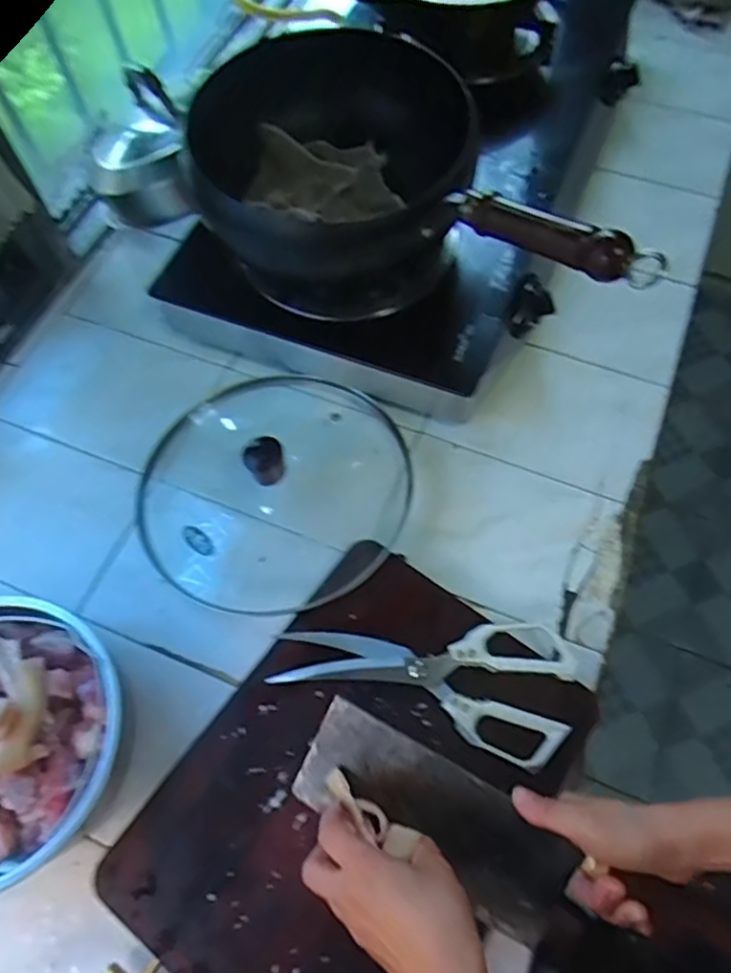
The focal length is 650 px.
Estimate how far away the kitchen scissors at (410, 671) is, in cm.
53.8
